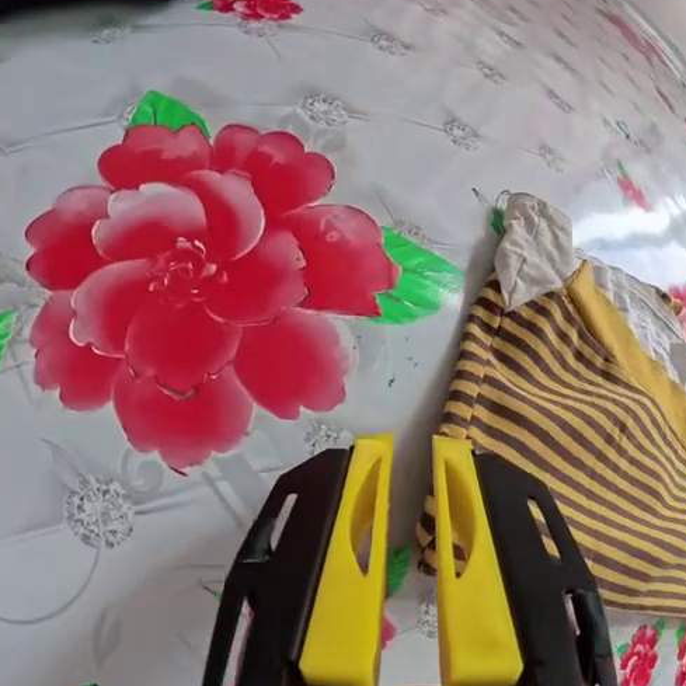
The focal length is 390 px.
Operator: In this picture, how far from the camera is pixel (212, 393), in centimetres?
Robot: 17.2 cm
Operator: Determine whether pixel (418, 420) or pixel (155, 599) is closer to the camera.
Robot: pixel (155, 599)
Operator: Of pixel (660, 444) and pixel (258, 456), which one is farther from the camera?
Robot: pixel (660, 444)
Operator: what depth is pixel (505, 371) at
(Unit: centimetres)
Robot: 21.2 cm
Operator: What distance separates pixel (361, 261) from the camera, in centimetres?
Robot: 21.5 cm
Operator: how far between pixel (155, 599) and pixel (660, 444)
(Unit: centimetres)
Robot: 34.1 cm
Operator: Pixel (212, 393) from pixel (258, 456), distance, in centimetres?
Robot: 3.5 cm
